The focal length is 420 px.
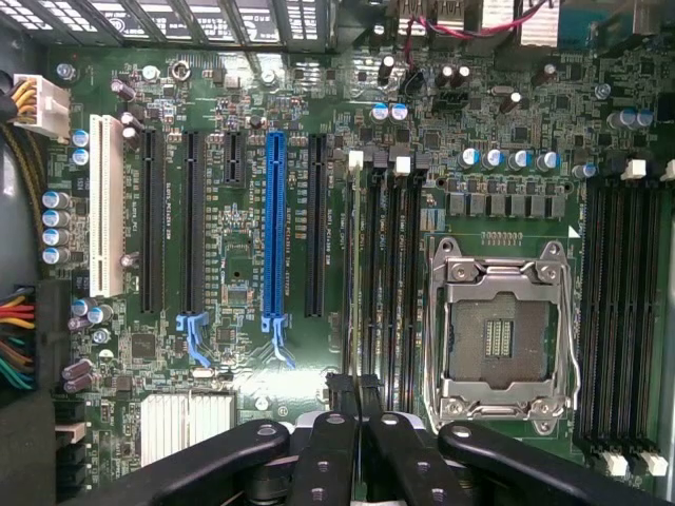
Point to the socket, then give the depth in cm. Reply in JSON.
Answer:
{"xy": [501, 337], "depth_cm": 21.5}

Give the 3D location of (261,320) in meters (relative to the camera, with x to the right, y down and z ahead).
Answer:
(-0.039, 0.032, 0.213)

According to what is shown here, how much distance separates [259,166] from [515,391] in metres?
0.175

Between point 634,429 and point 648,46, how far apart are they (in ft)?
0.660

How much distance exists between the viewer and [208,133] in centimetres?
20.9

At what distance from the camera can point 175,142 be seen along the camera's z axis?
0.208 m

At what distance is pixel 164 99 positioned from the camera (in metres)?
0.207

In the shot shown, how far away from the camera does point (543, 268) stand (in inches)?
8.33

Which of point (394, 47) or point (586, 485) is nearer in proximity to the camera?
point (586, 485)

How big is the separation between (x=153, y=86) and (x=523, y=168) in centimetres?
19.3

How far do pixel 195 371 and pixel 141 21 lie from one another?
0.168 m

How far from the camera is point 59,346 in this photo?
0.657 ft

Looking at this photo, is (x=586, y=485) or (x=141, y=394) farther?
(x=141, y=394)

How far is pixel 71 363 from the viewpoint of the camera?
211 millimetres

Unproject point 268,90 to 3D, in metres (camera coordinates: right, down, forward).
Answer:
(-0.034, -0.085, 0.209)

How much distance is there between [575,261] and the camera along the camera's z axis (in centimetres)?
21.7

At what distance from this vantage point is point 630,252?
0.213m
